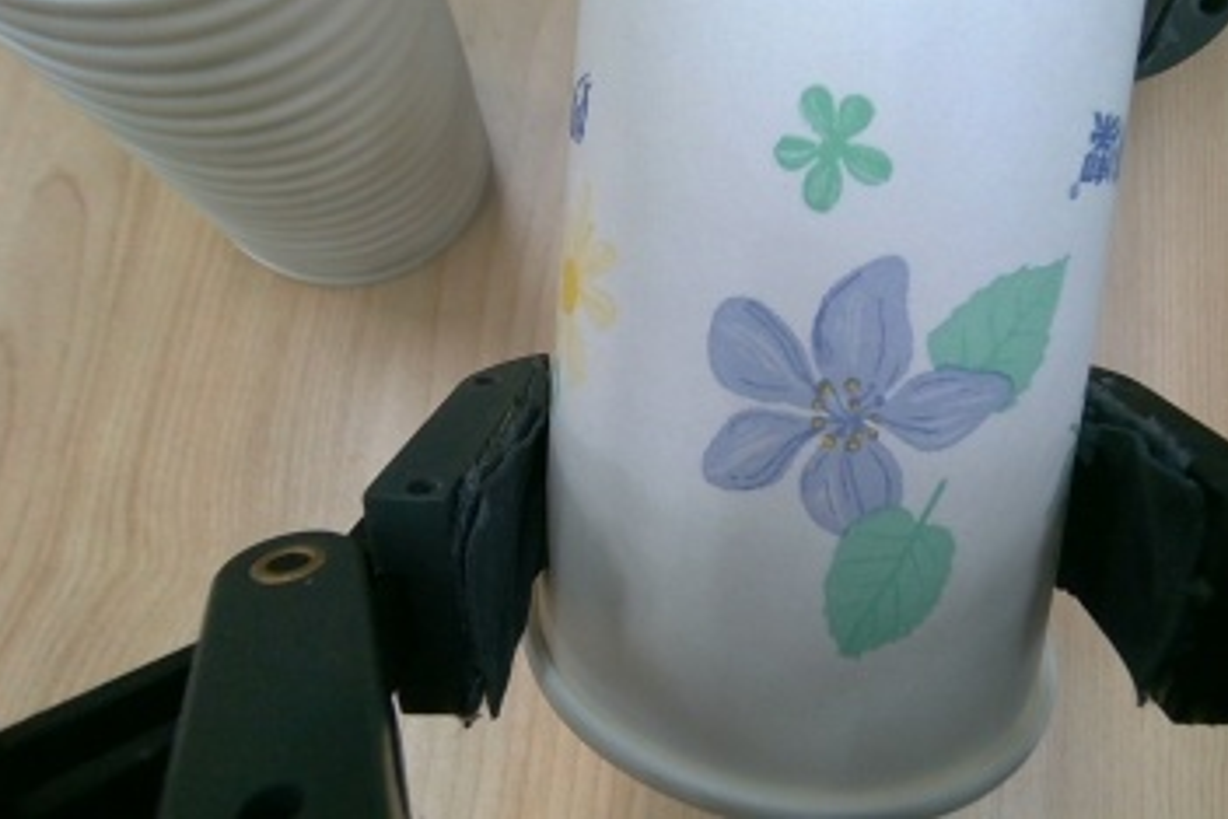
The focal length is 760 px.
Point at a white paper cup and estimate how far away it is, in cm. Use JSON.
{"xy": [844, 166], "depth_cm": 6.3}
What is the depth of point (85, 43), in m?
0.106
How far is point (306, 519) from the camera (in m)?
0.179
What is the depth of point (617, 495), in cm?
7.5
